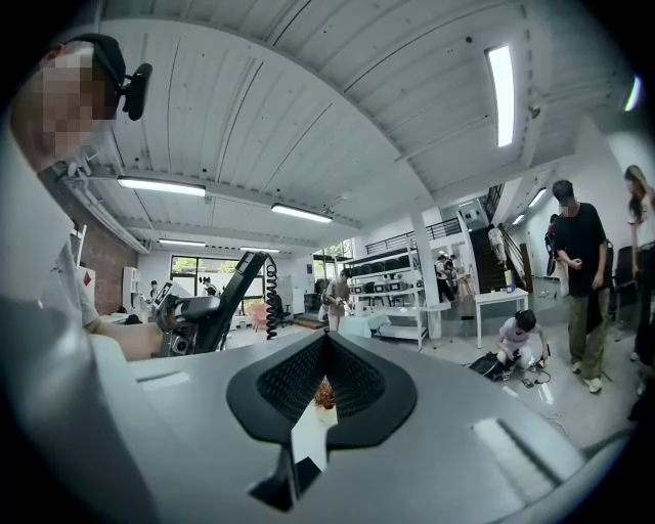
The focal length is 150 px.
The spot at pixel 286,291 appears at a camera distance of 546 centimeters.
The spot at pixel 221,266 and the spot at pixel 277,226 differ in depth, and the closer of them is the spot at pixel 277,226.
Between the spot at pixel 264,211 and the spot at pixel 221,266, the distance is 343 centimeters.
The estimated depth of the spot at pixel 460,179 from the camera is 225 centimeters.
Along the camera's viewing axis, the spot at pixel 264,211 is 302 centimeters out.
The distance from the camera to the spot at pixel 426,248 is 286 centimeters.
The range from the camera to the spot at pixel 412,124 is 131 centimeters.
